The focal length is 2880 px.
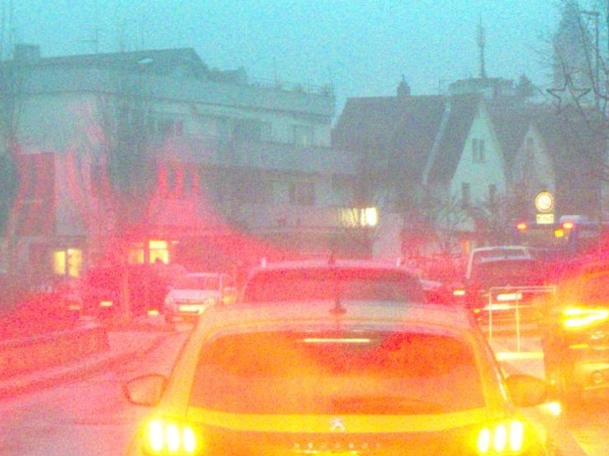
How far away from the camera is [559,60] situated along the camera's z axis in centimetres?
3540

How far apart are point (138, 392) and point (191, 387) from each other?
2.05 metres

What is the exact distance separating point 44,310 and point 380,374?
3646 cm

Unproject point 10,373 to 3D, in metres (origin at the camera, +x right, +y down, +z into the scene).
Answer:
(-3.96, 1.95, 39.03)

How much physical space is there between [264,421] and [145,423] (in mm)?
444

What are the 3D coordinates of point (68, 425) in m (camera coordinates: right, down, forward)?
(-0.87, 0.72, 10.64)

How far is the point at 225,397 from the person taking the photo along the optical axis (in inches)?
419

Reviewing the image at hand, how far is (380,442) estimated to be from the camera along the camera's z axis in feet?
34.5

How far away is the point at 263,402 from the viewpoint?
1058cm

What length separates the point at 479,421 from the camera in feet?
34.8

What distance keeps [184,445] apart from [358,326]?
0.88 metres

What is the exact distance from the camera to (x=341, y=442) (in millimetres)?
10496

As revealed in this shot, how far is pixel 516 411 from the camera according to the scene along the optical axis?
10.7 meters

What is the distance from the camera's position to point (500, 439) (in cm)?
1065

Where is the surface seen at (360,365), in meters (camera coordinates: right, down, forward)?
(0.21, 0.51, 10.76)

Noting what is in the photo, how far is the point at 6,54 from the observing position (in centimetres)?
4364
